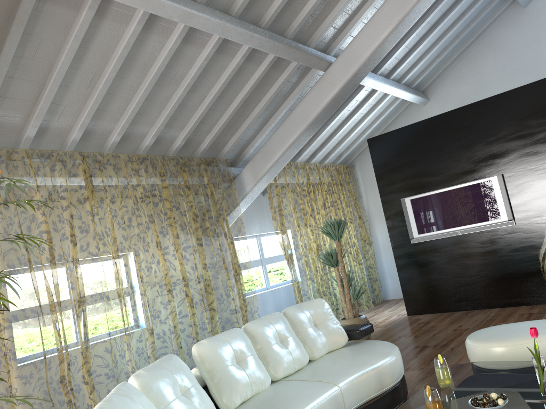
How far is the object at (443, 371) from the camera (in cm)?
264.6
